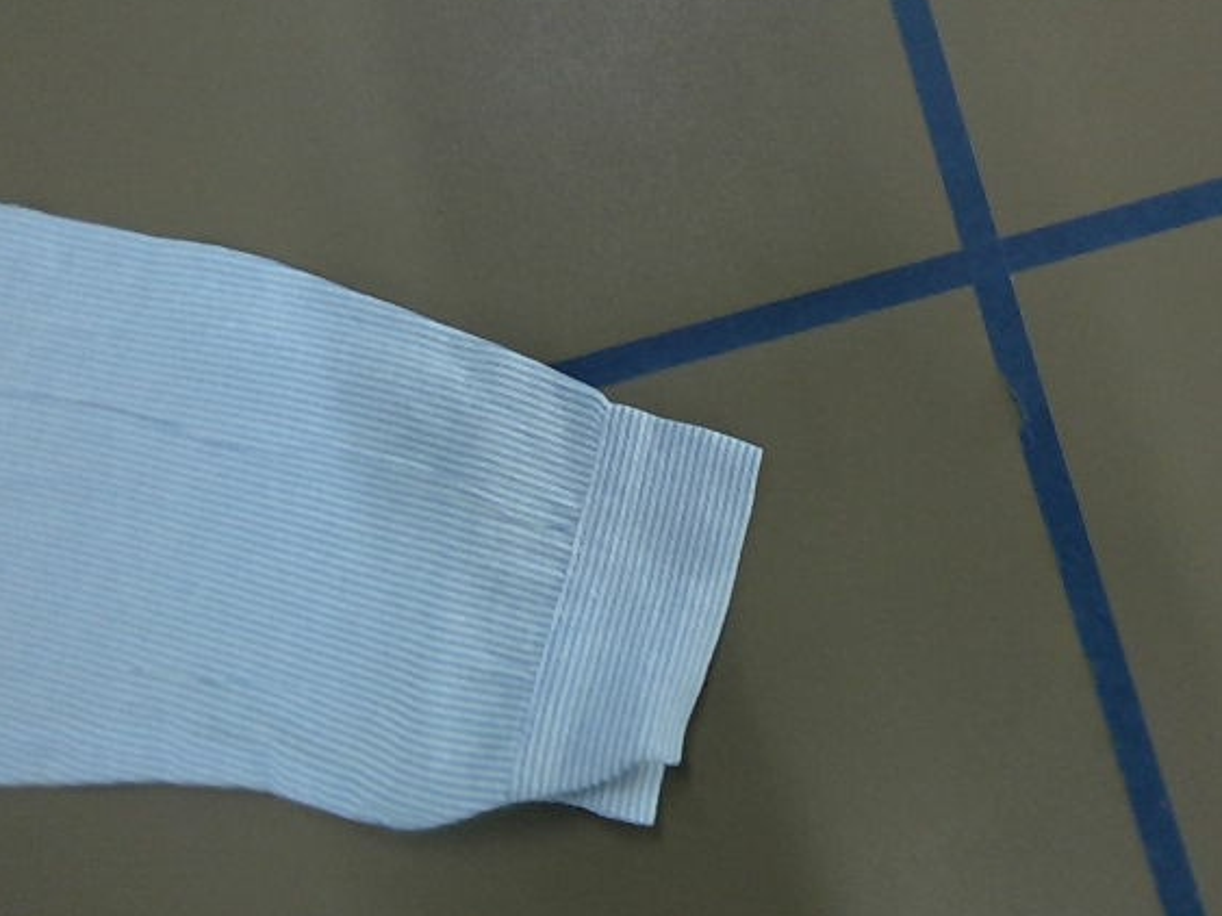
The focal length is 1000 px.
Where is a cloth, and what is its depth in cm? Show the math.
Pixel: (317, 550)
Opposite edges: (319, 806), (372, 301)
Apparent size = √((372 - 319)² + (806 - 301)²) = 508 px
True size ≈ 13.8 cm
Depth = focal length · true size / apparent size = 1000 · 13.8 / 508 = 27.2 cm
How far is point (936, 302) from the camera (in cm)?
27.1
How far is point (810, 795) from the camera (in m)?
0.264
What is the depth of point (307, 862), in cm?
27.3
